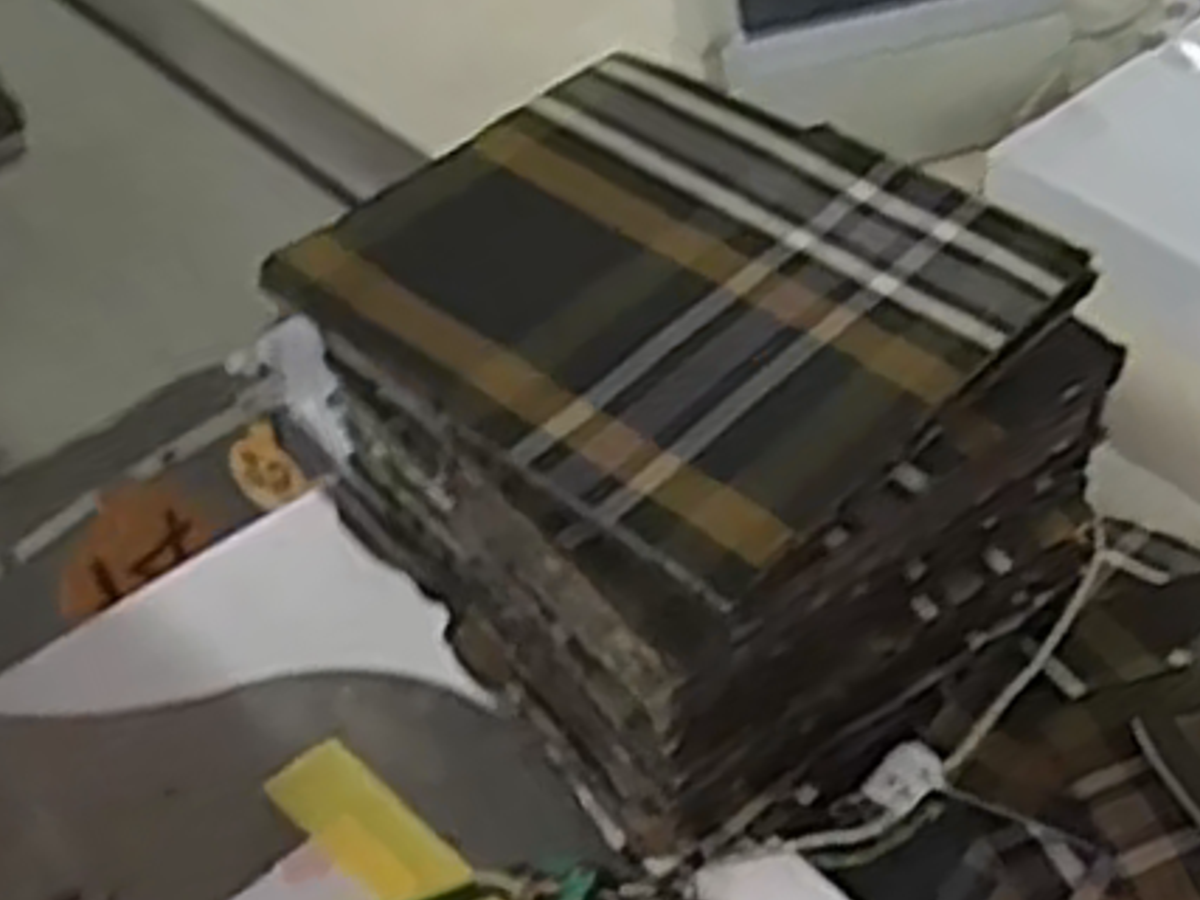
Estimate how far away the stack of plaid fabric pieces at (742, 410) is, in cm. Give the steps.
Edges: (406, 174), (909, 731)
Actual span ≈ 21.5 cm
Span in the image = √((909 − 406)² + (731 − 174)²) = 751 px
Focal length ≈ 1810 px
Distance from the camera = focal length × actual span / span in the image = 1810 × 21.5 / 751 = 51.8 cm
